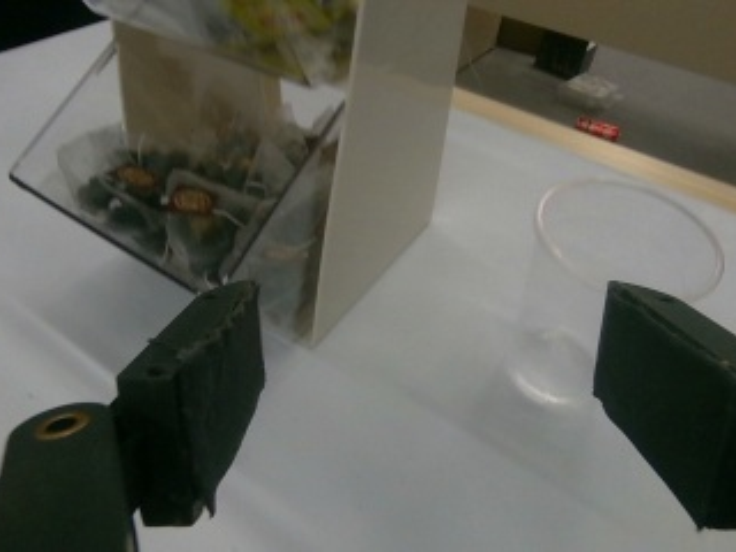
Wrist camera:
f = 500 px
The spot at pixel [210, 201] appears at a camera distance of 23 centimetres.
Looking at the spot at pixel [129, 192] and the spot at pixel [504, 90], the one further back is the spot at pixel [504, 90].
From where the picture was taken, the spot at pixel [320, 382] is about 24 centimetres away.
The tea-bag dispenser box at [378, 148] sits 22 centimetres from the camera.
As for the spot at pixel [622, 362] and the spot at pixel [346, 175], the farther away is the spot at pixel [346, 175].
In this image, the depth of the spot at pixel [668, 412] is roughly 8 centimetres.
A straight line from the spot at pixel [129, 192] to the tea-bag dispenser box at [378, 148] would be 11 centimetres long.
